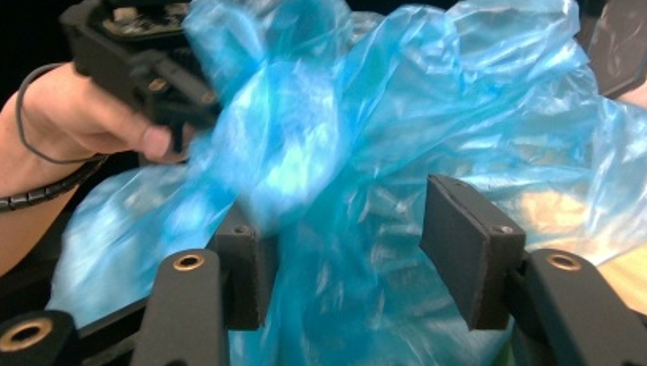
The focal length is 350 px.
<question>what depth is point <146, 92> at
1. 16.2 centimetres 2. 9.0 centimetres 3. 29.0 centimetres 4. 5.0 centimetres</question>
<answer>1.</answer>
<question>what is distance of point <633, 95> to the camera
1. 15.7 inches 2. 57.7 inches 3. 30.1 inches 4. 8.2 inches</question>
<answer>2.</answer>
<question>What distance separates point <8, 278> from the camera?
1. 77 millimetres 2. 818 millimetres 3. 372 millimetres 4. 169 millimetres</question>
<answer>3.</answer>
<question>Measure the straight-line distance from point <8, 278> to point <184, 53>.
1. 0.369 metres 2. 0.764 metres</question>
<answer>1.</answer>
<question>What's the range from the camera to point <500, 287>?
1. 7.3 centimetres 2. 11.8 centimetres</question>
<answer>1.</answer>
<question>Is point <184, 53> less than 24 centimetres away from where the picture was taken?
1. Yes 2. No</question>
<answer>1.</answer>
